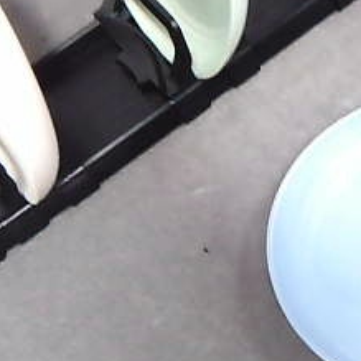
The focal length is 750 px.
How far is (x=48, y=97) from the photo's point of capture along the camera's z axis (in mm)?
579

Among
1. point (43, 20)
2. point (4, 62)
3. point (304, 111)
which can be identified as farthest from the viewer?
point (43, 20)

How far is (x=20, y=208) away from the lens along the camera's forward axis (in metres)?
0.512

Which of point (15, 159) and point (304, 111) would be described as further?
point (304, 111)

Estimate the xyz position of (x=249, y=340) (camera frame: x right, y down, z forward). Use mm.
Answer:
(40, 95, 440)

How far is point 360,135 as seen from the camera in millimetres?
469

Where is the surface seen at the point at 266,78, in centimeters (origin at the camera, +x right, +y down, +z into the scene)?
(6.1, -7.2, 53.5)

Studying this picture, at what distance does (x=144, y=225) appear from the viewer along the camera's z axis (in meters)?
0.505

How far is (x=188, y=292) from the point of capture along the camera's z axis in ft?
1.539

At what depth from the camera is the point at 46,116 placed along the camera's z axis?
1.404 feet

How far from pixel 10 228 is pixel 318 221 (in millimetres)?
203

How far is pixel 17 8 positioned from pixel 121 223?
22.9 centimetres

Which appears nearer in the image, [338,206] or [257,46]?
[338,206]

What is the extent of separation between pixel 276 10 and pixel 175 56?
9.0 centimetres

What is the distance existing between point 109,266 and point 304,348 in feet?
0.468

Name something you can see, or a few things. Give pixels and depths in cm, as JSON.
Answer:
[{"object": "plate", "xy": [353, 266], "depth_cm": 43.7}]

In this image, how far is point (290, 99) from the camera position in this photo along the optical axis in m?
0.519

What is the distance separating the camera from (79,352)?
0.472 m
